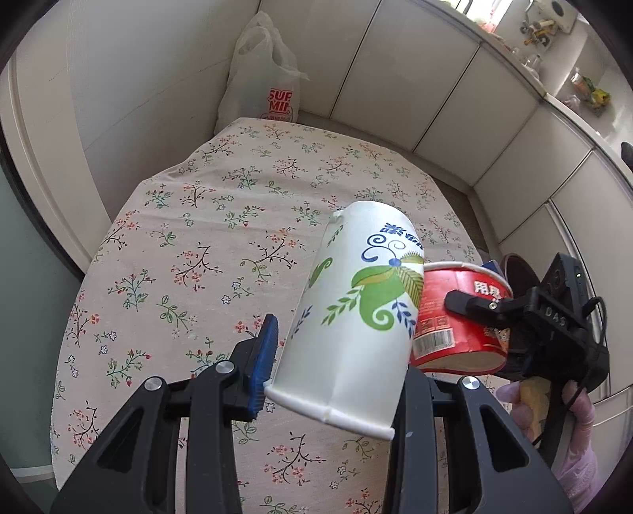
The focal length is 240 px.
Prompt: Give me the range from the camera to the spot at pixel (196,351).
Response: The spot at pixel (196,351) sits about 19.7 centimeters away.

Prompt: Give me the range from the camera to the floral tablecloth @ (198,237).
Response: The floral tablecloth @ (198,237) sits about 25.7 centimeters away.

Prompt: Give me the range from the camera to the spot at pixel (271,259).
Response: The spot at pixel (271,259) sits about 27.1 centimeters away.

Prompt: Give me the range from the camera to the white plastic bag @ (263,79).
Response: The white plastic bag @ (263,79) sits about 59.7 centimeters away.

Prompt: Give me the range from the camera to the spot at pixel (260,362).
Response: The spot at pixel (260,362) sits about 8.1 centimeters away.

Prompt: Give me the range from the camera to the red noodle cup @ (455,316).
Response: The red noodle cup @ (455,316) sits about 16.4 centimeters away.

